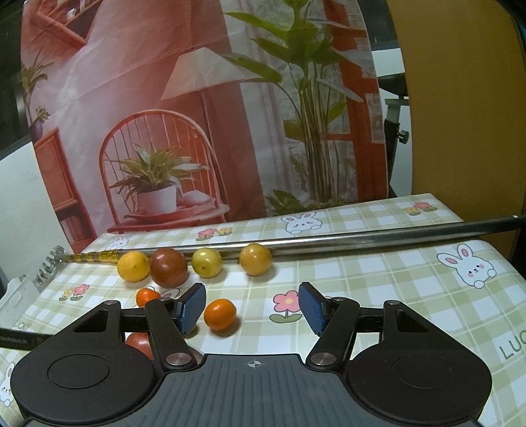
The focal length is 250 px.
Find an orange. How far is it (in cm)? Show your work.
Location: (219, 314)
Edges: (212, 301), (229, 329)
Apparent size = sqrt((229 - 212)^2 + (329 - 301)^2) = 33 px
Actual size ≈ 3.8 cm
Depth = focal length * actual size / apparent size = 250 * 3.8 / 33 = 28.8 cm
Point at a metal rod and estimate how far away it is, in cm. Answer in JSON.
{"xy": [361, 242], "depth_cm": 34.2}
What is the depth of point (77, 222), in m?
0.798
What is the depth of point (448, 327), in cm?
18.8
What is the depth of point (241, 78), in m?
0.567
